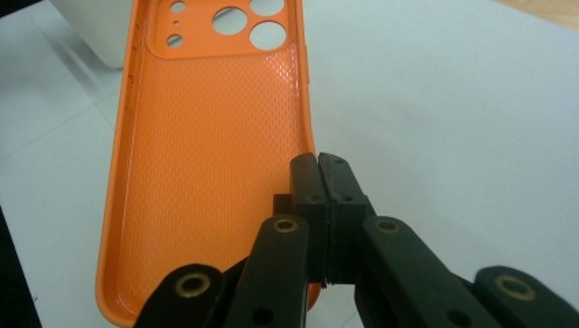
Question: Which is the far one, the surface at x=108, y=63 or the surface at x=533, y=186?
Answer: The farther one is the surface at x=108, y=63.

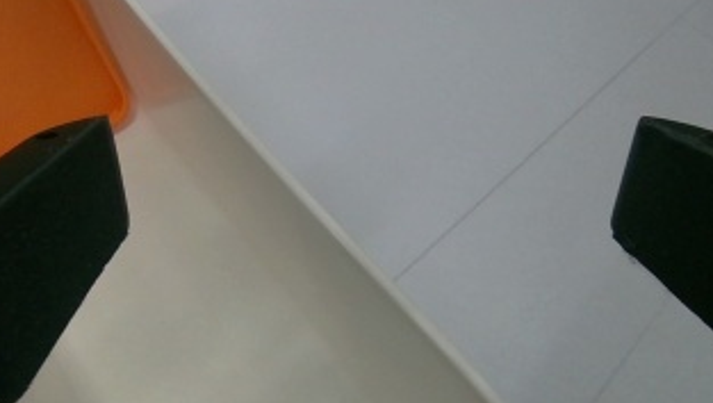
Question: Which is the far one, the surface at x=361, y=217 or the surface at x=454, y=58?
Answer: The farther one is the surface at x=454, y=58.

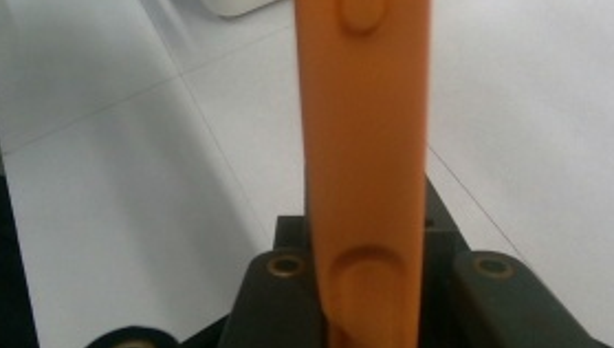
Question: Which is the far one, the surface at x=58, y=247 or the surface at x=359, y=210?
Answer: The farther one is the surface at x=58, y=247.

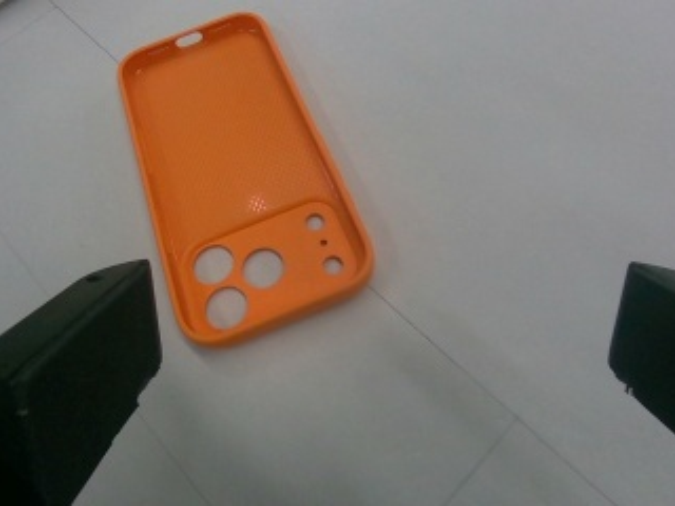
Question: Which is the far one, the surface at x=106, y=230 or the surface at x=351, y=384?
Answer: The farther one is the surface at x=106, y=230.

